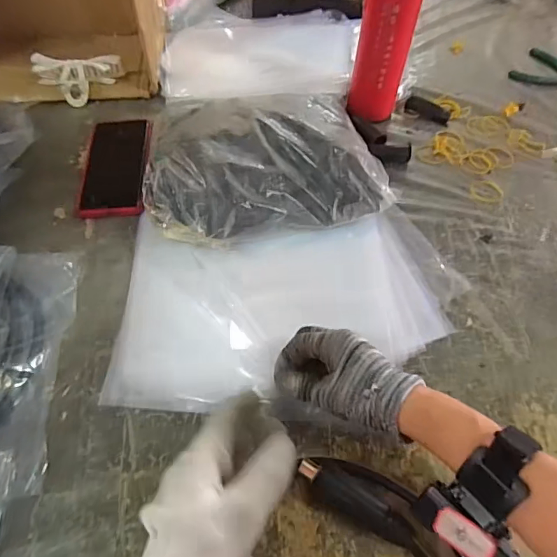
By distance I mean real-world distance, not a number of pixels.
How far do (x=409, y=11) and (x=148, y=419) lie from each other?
0.522 meters

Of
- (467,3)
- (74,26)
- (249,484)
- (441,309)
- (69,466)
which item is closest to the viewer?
(249,484)

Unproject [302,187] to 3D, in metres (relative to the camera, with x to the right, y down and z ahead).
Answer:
(0.025, -0.097, 0.482)

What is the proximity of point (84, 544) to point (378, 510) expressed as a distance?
0.732ft

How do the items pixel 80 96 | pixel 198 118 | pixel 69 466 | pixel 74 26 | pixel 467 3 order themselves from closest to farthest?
1. pixel 69 466
2. pixel 198 118
3. pixel 80 96
4. pixel 74 26
5. pixel 467 3

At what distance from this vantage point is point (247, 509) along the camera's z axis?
26.3cm

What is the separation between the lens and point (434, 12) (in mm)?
824

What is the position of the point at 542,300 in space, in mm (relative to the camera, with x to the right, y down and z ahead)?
(270, 23, 468)

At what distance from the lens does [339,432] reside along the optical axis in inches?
14.92

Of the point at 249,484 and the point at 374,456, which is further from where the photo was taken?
the point at 374,456

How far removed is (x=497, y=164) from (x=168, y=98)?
455 mm

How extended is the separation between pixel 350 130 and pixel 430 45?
0.346m

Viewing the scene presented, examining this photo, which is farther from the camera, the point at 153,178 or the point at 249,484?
the point at 153,178

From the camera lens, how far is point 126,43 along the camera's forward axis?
0.716 metres

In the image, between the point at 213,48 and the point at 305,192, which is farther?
the point at 213,48

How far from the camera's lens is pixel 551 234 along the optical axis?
1.702ft

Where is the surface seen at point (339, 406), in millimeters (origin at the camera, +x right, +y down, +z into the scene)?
(45, 95, 333)

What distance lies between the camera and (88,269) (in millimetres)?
461

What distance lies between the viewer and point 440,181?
1.867ft

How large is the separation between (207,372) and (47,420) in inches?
5.50

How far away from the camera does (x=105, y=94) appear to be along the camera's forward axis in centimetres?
64.2

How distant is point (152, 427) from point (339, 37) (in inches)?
23.77

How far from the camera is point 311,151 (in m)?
0.486
